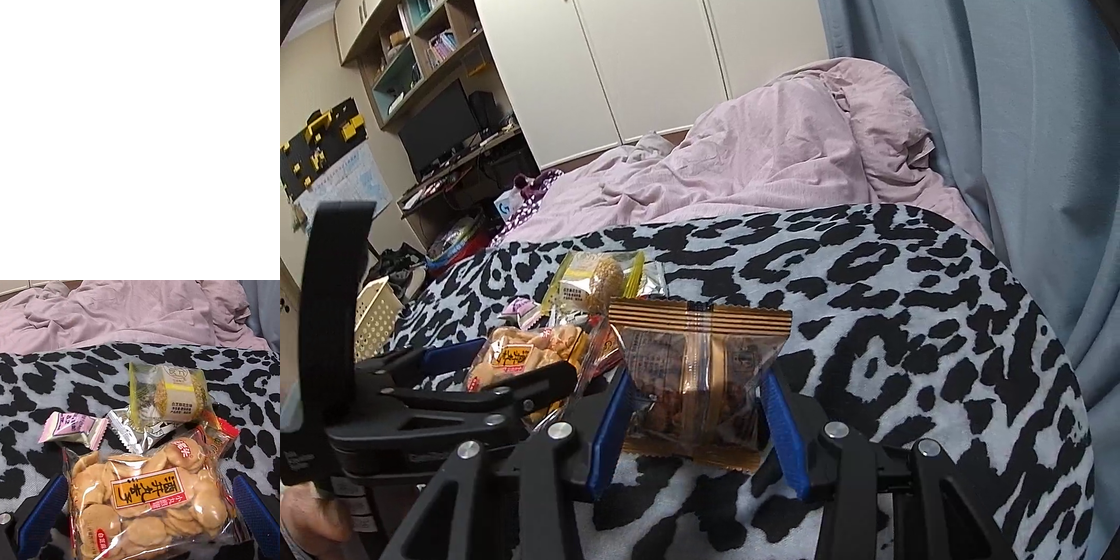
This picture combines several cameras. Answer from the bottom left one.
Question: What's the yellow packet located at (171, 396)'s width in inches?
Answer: 2 inches

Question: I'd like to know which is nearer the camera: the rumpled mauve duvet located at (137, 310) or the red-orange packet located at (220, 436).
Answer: the red-orange packet

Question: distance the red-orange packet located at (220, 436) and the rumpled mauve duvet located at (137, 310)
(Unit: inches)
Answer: 22 inches

